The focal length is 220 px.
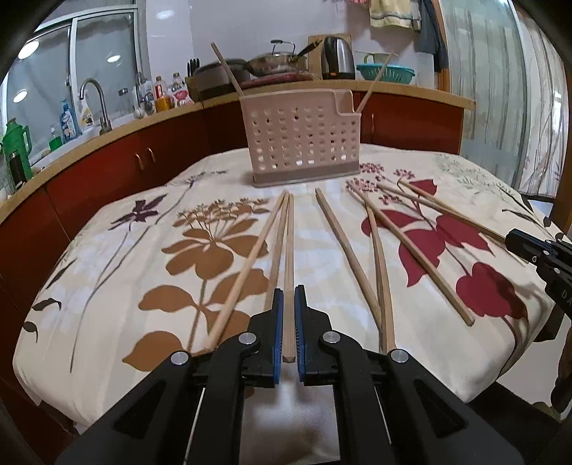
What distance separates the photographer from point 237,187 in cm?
35.3

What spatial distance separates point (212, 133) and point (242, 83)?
296 millimetres

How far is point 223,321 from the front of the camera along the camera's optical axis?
0.507 feet

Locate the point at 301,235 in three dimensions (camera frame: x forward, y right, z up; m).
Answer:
(0.230, 0.015, 0.005)

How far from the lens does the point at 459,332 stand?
0.380 ft

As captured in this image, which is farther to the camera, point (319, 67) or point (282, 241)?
point (319, 67)

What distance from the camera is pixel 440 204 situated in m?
0.253

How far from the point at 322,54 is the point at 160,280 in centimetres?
96.7

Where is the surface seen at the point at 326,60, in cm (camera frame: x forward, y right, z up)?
(65.8, 15.9, 73.3)

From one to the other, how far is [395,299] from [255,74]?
1152 millimetres

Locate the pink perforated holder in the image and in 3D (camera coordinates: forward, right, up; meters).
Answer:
[302,143], at (0.304, 0.022, 0.145)

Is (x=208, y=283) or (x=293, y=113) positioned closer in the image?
(x=208, y=283)

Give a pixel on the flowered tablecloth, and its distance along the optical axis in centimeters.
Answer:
[447, 361], 10.2 centimeters

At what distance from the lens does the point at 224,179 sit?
396 millimetres

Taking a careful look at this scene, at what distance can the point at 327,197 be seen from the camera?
0.957 feet

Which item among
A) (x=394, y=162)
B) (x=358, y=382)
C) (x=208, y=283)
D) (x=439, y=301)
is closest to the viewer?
(x=358, y=382)

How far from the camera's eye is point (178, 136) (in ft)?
2.596

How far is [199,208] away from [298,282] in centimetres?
21.0

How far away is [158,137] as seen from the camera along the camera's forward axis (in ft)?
2.276
